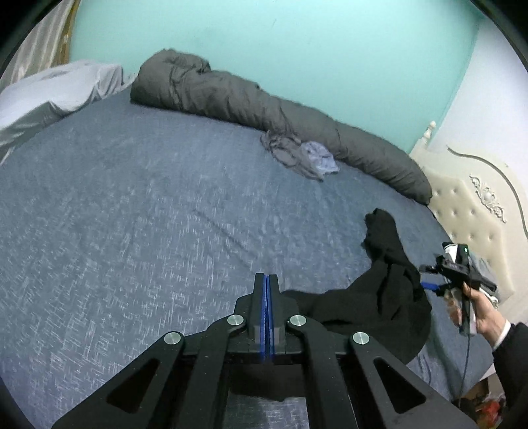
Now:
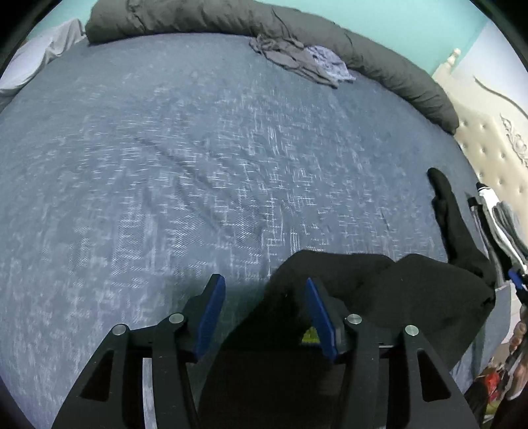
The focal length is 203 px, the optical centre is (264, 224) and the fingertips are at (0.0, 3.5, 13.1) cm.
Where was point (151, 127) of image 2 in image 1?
[203, 205]
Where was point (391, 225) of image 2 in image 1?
[352, 278]
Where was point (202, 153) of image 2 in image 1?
[237, 229]
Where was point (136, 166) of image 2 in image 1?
[198, 228]
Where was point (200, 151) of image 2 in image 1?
[236, 227]
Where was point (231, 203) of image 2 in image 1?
[254, 258]
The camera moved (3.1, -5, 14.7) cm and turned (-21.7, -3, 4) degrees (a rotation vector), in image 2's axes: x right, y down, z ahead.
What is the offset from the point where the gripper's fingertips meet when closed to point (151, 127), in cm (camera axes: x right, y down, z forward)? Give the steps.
Match in image 1: (203, 205)
Lens distortion: too large to triangulate
Estimated depth ≈ 19.6 cm
Right of the camera ≈ -13.6 cm
Down from the camera ≈ -11.6 cm
Offset = (right, down, depth) − fingertips = (-13.6, -11.6, 19.6) − (0.0, 3.5, 13.1) = (-13.6, -15.1, 6.5) cm
Between the fingers? no
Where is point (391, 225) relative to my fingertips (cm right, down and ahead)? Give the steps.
Match in image 1: (352, 278)
Lens distortion: too large to triangulate
Estimated depth ≈ 24.8 cm
Right of the camera ≈ 18.0 cm
Down from the camera ≈ 0.2 cm
Offset = (right, down, depth) − fingertips = (18.0, 0.2, 24.8) − (0.0, 3.5, 13.1) = (18.0, -3.3, 11.7) cm
Between the fingers? no
